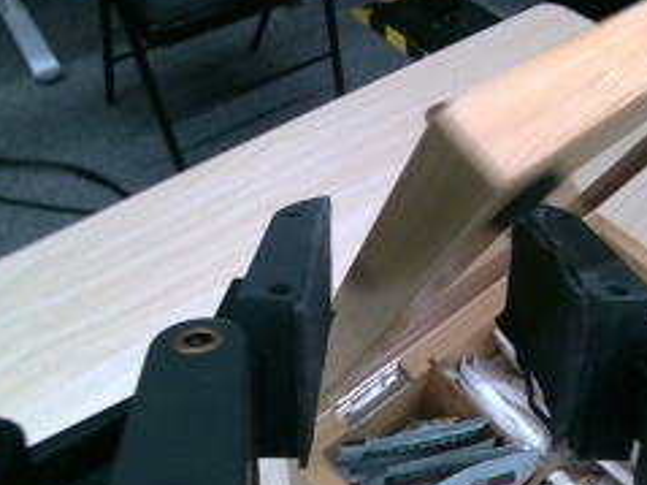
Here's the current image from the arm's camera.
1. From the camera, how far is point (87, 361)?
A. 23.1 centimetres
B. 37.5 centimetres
B
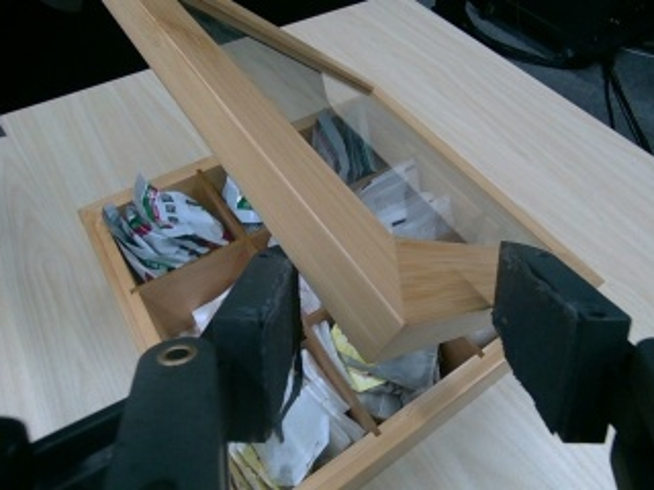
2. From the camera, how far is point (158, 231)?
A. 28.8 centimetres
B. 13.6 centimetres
A
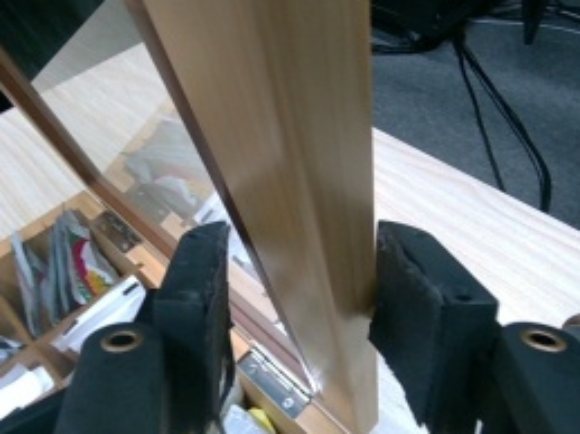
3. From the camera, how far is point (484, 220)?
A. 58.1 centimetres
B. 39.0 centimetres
B
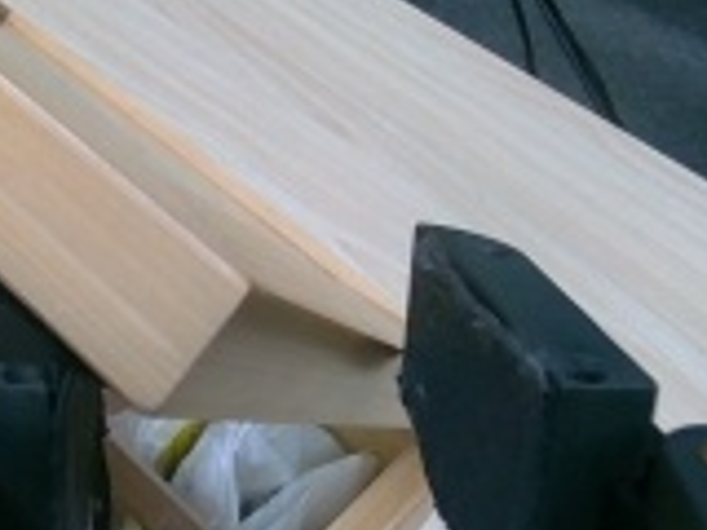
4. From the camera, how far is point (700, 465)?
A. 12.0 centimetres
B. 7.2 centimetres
B
